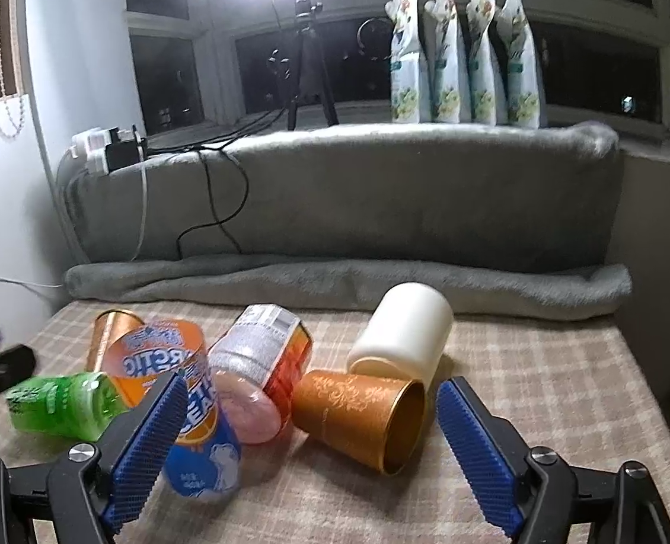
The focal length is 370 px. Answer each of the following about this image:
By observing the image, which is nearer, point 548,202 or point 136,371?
point 136,371

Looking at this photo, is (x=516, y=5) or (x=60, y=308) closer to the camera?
(x=516, y=5)

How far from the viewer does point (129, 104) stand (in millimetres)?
681

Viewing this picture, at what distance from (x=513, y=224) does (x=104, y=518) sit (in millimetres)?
427

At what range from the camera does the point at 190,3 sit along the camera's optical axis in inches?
35.51

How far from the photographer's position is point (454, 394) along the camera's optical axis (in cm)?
10.5

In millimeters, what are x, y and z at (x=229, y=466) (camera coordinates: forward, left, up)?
(204, 66, -125)

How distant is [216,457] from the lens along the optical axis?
0.640ft

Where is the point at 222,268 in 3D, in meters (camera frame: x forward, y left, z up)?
(0.466, 0.147, 0.006)

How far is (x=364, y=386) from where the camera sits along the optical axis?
0.770ft

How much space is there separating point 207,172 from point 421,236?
0.893 feet

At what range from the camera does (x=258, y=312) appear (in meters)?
0.30

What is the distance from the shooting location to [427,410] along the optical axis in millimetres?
282

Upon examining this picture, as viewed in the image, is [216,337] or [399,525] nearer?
[399,525]

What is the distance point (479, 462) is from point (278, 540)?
0.18 meters

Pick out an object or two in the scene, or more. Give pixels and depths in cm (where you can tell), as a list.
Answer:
- gold cup [361,420]: 21.5 cm
- orange-red cup [269,367]: 24.8 cm
- power strip [106,144]: 46.3 cm
- ring light tripod [308,61]
- green cup [64,402]: 23.2 cm
- white cup [405,337]: 27.2 cm

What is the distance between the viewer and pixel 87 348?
1.279 feet

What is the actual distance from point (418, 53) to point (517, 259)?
323 mm
